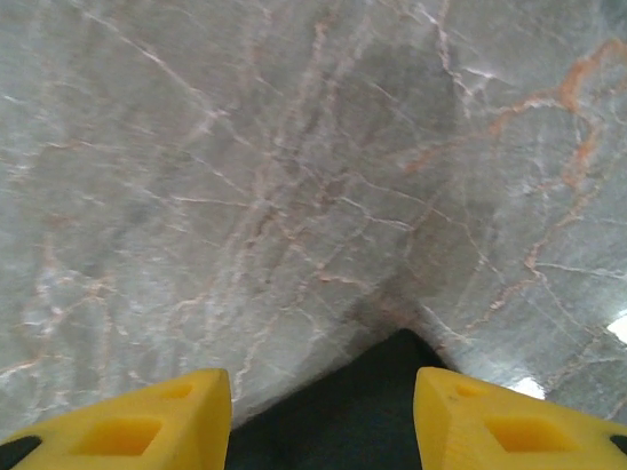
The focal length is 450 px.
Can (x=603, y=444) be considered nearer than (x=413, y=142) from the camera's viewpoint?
Yes

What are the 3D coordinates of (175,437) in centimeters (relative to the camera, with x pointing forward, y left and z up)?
(6.5, 2.0, -2.9)

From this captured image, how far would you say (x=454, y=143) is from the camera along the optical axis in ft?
0.324

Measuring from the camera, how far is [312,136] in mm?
103

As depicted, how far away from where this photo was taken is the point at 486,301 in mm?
108

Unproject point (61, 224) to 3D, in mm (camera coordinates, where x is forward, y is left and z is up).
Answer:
(121, 68, 3)

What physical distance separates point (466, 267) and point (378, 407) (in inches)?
1.72

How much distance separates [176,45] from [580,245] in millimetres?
104

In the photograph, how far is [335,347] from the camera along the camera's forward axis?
11.8cm

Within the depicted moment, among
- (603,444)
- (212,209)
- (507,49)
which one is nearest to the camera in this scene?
(603,444)

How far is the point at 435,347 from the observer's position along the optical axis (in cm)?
11.4

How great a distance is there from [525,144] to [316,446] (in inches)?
3.65

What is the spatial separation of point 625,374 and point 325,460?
0.257 ft

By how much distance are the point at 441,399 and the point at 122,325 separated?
3.59 inches

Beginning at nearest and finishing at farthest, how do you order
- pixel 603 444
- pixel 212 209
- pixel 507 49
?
pixel 603 444
pixel 507 49
pixel 212 209

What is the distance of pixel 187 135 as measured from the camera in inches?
4.26

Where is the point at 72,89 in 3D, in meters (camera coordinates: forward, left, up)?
(0.110, 0.060, 0.036)

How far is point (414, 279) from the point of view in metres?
0.109

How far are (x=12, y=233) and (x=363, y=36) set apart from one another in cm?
10.8

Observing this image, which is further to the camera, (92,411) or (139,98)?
(139,98)

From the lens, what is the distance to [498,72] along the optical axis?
9.3 cm

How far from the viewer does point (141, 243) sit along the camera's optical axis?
4.67 inches
